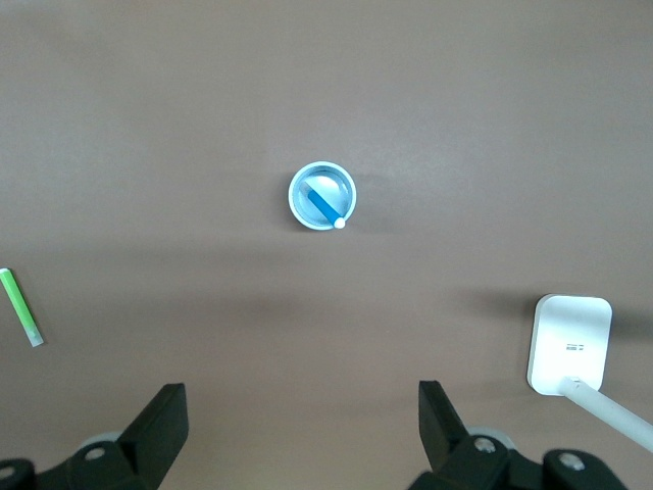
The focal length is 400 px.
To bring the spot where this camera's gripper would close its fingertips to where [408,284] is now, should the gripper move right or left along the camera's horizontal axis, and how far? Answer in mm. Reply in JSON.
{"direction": "right", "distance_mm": 139}

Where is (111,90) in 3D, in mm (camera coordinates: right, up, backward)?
(-329, 237, -593)

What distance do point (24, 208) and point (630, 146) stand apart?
0.954 metres

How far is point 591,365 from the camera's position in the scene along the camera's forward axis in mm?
638

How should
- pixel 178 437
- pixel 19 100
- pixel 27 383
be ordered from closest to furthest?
pixel 178 437 → pixel 19 100 → pixel 27 383

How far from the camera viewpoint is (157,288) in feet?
2.065

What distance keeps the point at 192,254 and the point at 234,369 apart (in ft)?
0.654

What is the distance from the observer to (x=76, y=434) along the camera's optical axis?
0.657 m

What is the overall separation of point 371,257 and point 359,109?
0.229m

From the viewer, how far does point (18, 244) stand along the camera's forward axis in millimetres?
617

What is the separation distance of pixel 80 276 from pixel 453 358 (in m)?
0.620

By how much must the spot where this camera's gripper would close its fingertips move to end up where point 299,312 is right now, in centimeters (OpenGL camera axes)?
(-3.7, -4.7, -47.5)

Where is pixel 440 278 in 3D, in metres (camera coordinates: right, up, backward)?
(0.179, -0.051, -0.636)

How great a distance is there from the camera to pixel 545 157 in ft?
2.020

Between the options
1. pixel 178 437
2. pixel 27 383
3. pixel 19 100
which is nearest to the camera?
pixel 178 437

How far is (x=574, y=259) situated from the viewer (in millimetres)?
635

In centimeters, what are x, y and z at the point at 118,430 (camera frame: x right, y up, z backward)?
(-35.3, -30.9, -65.7)

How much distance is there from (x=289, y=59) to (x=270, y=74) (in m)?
0.035

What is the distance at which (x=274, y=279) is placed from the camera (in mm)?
631

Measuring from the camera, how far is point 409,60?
0.595 meters

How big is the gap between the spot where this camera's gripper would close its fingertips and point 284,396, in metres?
0.530

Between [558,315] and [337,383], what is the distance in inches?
14.76

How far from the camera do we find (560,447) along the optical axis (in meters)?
0.673

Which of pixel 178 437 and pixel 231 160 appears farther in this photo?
pixel 231 160

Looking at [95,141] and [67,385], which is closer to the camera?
[95,141]

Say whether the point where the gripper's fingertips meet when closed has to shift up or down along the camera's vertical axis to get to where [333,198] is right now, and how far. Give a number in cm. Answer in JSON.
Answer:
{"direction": "up", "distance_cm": 13.3}

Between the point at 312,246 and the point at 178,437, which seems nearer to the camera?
the point at 178,437
